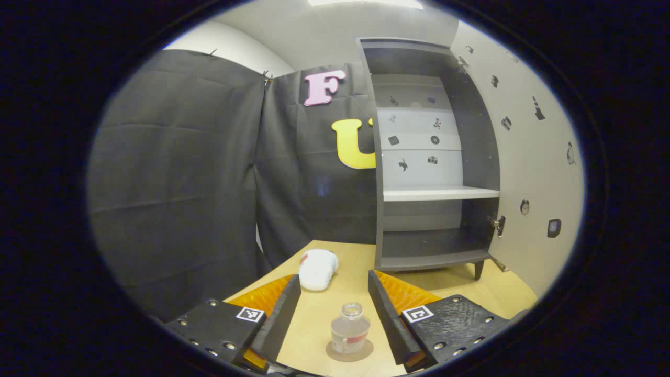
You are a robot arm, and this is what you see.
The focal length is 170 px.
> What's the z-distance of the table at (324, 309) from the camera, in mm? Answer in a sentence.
The z-distance from the camera to the table at (324, 309) is 370 mm.
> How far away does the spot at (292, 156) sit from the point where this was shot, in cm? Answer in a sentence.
The spot at (292, 156) appears at a camera distance of 100.3 cm.
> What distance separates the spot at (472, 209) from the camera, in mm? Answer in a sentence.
From the lens, the spot at (472, 209) is about 474 mm away.
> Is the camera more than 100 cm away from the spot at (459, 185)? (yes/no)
No.
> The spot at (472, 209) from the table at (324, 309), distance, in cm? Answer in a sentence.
Going straight from the spot at (472, 209) to the table at (324, 309) covers 64.5 cm.
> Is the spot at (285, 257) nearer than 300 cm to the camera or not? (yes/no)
Yes.
